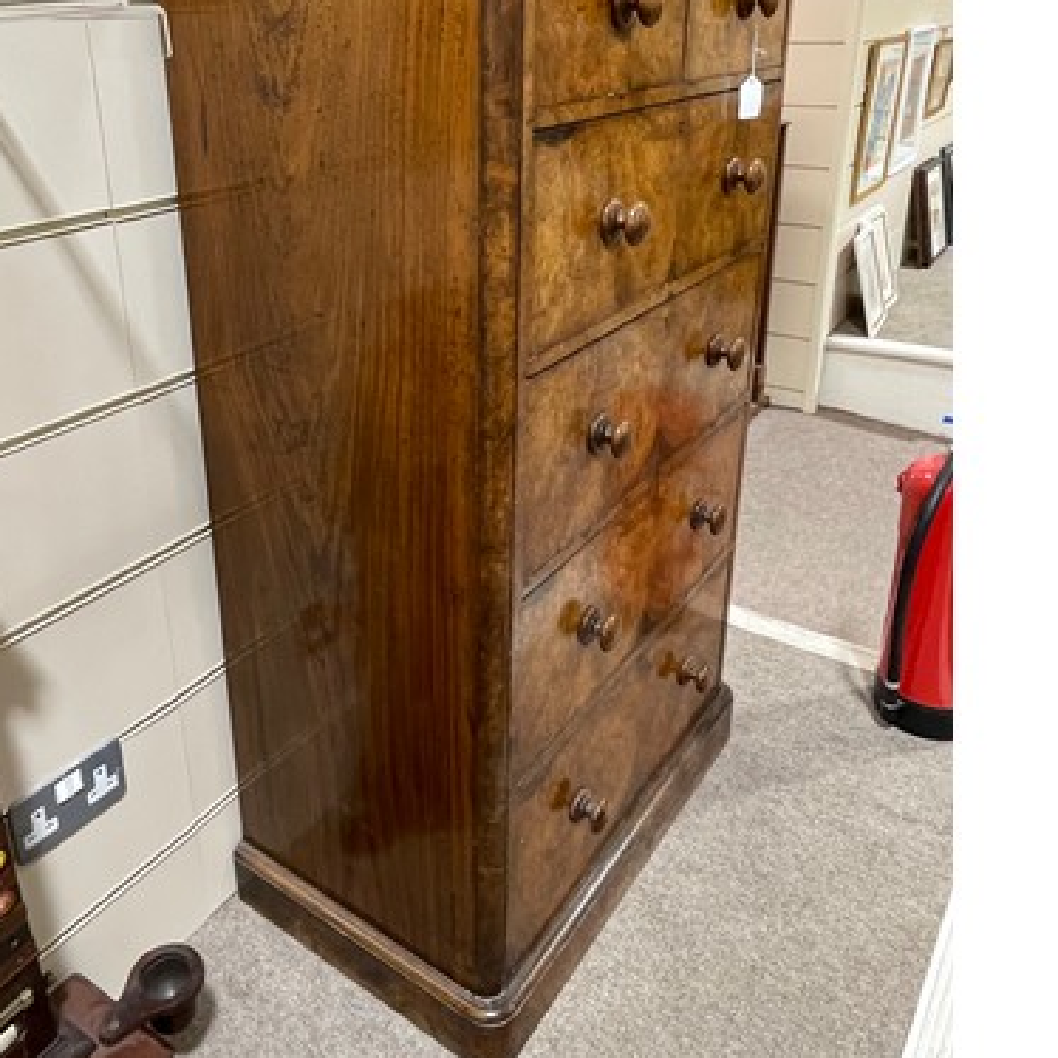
<question>Out of the wooden drawer @ (612, 759) and the red fire extinguisher, which is closer in?</question>
<answer>the wooden drawer</answer>
<question>I want to know how far the chest of drawers side panel @ (340, 377) is from the camera.</question>
<answer>around 4.4 ft</answer>
